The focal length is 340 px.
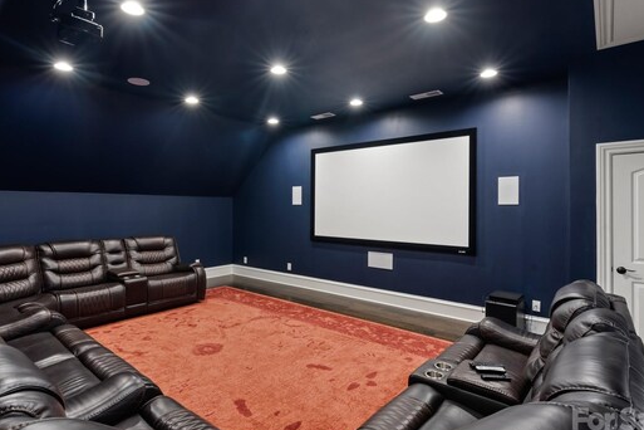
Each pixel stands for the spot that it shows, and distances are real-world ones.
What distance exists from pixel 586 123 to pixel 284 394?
11.9ft

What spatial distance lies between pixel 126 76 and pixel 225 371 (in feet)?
10.4

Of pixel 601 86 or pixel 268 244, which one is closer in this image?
pixel 601 86

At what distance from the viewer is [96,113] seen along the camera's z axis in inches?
161

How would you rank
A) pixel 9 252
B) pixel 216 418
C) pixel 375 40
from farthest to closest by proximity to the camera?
1. pixel 9 252
2. pixel 375 40
3. pixel 216 418

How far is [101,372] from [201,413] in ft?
2.33

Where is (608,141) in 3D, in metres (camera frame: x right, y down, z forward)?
(2.58, -0.67, 3.26)

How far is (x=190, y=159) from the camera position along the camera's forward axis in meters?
5.56

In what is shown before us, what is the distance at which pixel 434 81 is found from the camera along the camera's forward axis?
12.6ft

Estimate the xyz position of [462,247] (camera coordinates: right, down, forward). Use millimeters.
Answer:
(1722, 396, 4340)

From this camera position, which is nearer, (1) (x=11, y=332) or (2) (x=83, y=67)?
(1) (x=11, y=332)

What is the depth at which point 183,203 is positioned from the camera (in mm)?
6233

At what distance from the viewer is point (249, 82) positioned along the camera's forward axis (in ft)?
12.3

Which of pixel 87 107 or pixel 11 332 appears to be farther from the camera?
pixel 87 107

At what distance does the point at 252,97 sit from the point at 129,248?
2855mm

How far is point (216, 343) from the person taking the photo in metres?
3.39

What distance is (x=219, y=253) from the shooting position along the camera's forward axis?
679cm

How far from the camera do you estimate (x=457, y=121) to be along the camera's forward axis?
173 inches

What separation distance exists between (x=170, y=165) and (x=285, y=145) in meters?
2.02

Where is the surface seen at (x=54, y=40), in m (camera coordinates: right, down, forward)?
(-2.24, -1.45, 2.67)

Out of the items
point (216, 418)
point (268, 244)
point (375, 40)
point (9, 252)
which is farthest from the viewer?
point (268, 244)

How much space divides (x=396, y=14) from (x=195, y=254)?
5390 millimetres

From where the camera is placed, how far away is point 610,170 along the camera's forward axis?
10.7 feet
